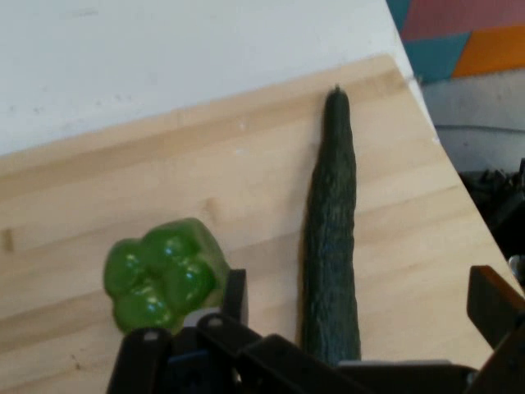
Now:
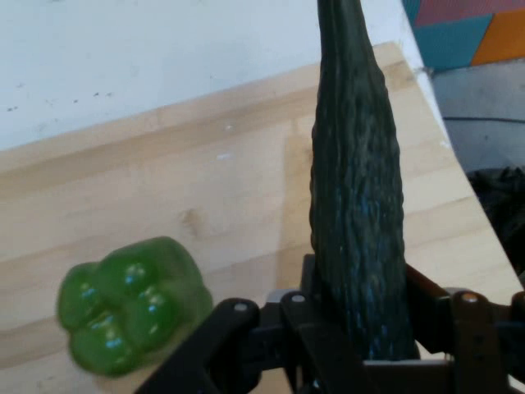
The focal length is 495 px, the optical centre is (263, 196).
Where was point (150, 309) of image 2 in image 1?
[187, 276]
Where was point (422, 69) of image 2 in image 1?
[413, 77]
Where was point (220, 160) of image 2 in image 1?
[234, 155]
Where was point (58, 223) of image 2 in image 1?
[88, 212]
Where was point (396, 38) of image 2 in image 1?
[389, 51]
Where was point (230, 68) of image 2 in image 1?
[239, 74]
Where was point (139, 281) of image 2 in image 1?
[177, 252]
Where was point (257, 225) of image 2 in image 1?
[270, 212]
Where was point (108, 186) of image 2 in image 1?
[133, 179]
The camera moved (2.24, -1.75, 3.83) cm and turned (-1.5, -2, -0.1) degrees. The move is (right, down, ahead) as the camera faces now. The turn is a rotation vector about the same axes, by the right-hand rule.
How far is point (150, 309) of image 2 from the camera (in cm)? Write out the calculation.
In image 1: (187, 276)
Lens distortion: small
With the camera's turn undone = (187, 276) rotated by (1.5, 2, 0.1) degrees = (205, 262)
Parallax in x = 205 − 150 = 55 px
Pixels from centre = 205 − 263 = -58 px
Depth = (focal length × move right − pixels from centre × move ahead) / parallax = (495 × 2.24 − (-58) × 3.83) / 55 = (1108.8 − (-222.14)) / 55 = 1330.94 / 55 = 24.2 cm
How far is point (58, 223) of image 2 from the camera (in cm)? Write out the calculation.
In image 1: (88, 212)
Lens distortion: small
With the camera's turn undone = (88, 212) rotated by (1.5, 2, 0.1) degrees = (107, 199)
Parallax in x = 107 − 58 = 49 px
Pixels from centre = 107 − 263 = -156 px
Depth = (focal length × move right − pixels from centre × move ahead) / parallax = (495 × 2.24 − (-156) × 3.83) / 49 = (1108.8 − (-597.48)) / 49 = 1706.28 / 49 = 34.8 cm
